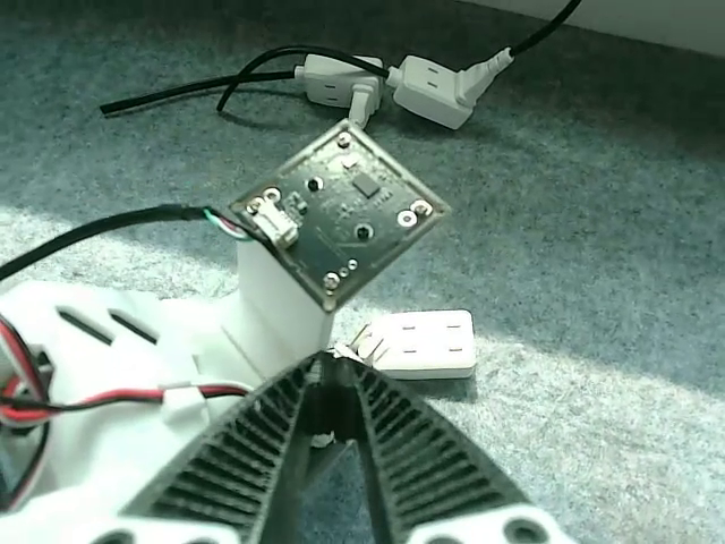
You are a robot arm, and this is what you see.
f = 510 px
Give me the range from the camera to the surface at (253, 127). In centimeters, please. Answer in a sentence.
Measured from the camera, the surface at (253, 127) is 33.1 centimeters away.
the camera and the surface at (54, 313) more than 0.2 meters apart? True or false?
False.
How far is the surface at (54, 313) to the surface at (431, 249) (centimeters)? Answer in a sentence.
As the crow flies, the surface at (54, 313) to the surface at (431, 249) is 20.4 centimeters.
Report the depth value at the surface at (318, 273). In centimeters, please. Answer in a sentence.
Relative to the camera, the surface at (318, 273) sits at a depth of 11.5 centimeters.
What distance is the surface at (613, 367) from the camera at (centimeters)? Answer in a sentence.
From where the picture was taken, the surface at (613, 367) is about 26.3 centimeters away.
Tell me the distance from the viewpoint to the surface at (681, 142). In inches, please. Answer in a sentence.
In camera coordinates, the surface at (681, 142) has a depth of 13.3 inches.
